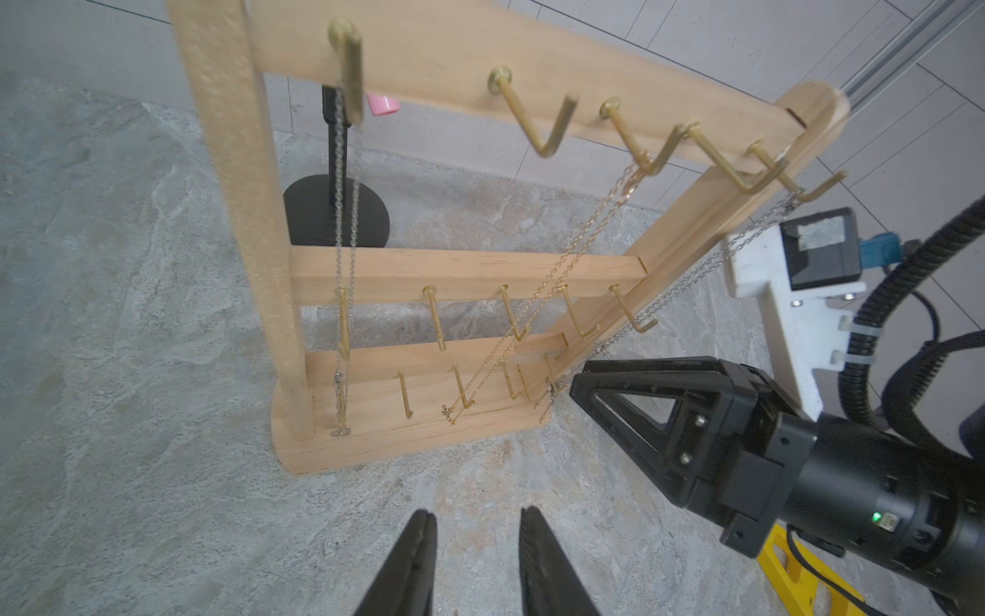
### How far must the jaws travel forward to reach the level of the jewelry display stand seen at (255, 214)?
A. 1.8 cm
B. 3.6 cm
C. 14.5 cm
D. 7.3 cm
B. 3.6 cm

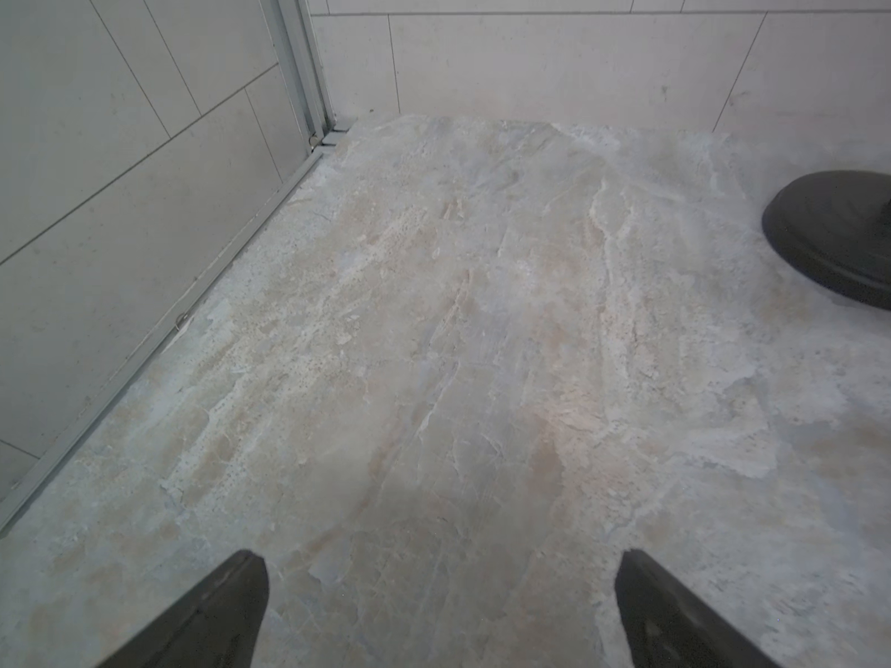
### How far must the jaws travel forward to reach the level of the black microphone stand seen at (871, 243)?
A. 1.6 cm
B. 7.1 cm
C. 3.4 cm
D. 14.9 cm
D. 14.9 cm

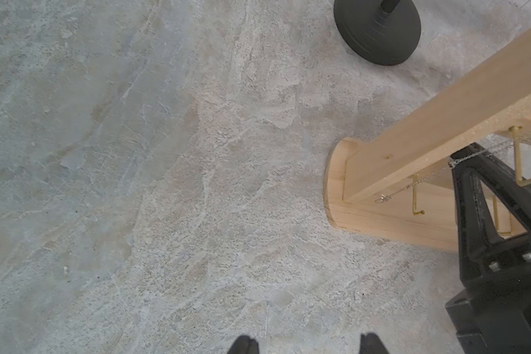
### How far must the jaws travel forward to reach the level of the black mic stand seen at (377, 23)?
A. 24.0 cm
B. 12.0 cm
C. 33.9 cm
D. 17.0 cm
C. 33.9 cm

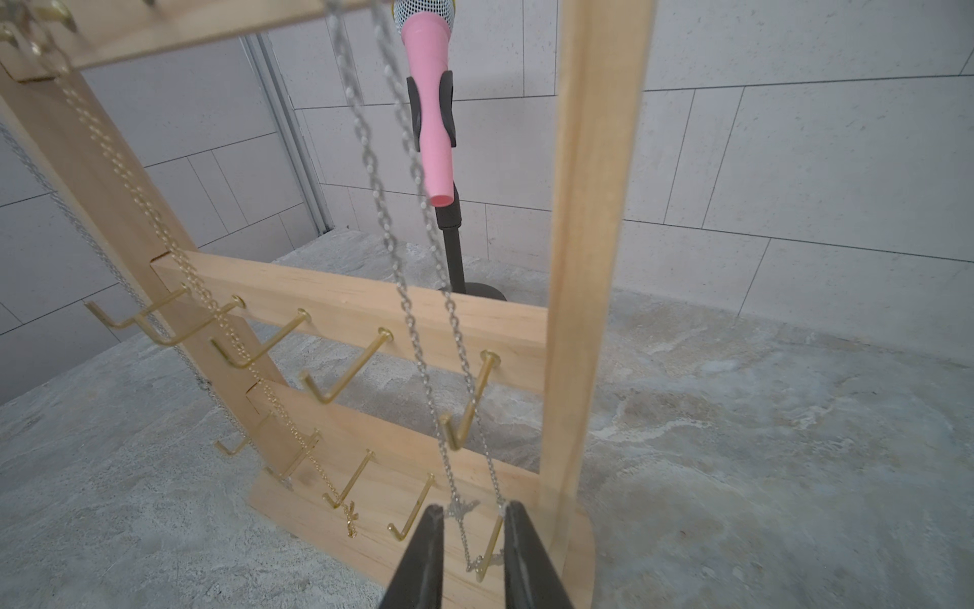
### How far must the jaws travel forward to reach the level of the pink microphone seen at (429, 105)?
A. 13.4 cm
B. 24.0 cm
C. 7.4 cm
B. 24.0 cm

